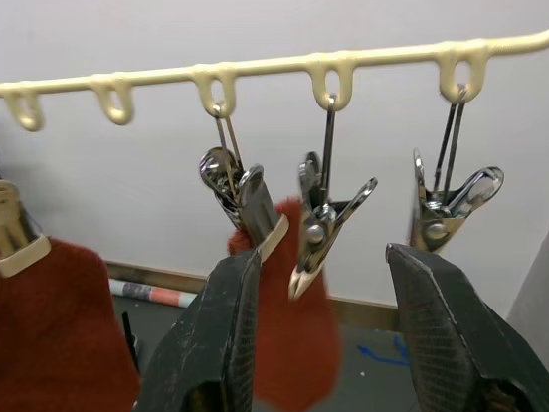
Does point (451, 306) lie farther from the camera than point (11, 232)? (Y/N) N
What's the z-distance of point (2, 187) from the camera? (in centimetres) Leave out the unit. 18.4
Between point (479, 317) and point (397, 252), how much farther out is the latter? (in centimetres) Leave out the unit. 3.3
